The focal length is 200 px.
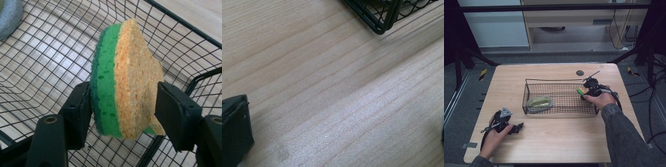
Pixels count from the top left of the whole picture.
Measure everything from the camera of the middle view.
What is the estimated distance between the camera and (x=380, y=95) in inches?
4.34

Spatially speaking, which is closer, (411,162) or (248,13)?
(411,162)

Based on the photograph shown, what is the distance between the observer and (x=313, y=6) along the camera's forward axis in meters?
0.142

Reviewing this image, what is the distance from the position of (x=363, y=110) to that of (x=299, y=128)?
0.114 ft

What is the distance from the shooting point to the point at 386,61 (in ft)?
0.397

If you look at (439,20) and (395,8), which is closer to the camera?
(395,8)

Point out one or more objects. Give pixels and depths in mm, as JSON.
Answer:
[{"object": "wooden desk", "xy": [315, 72], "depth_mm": 116}]

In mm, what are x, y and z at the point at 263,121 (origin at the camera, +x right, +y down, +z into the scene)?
(-36, 19, 101)

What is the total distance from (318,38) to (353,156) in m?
0.075

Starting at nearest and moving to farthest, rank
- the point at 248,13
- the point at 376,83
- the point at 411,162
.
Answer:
the point at 411,162
the point at 376,83
the point at 248,13

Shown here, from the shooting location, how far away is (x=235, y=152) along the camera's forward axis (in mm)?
70

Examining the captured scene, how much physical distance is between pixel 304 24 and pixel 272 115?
66 millimetres

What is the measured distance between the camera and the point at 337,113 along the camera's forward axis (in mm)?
104

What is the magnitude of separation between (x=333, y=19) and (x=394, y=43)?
44 mm

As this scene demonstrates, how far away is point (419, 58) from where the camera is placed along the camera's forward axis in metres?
0.123

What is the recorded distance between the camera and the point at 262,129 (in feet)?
0.325

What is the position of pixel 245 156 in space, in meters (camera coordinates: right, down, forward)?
(-0.042, 0.035, 0.092)

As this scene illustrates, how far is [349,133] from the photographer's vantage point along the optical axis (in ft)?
0.326
